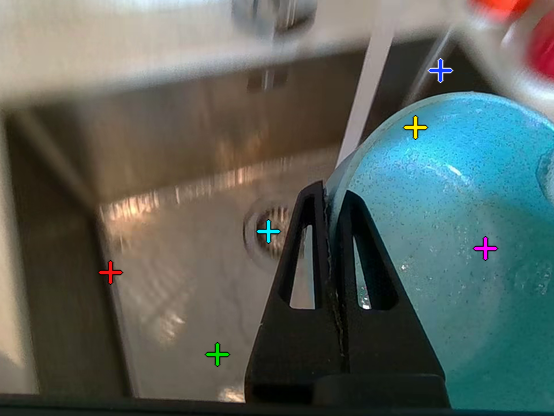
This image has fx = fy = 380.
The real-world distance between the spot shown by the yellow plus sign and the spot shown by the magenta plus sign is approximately 0.061m.
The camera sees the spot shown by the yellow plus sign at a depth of 0.144m.
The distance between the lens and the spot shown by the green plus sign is 0.447m.
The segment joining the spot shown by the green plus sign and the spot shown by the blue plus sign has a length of 0.451m.
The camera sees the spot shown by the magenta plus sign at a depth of 0.157m.
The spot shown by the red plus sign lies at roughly 0.484m from the camera.
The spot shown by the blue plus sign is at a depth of 0.479m.
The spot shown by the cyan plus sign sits 0.533m from the camera.
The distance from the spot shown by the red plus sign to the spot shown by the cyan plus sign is 0.212m.
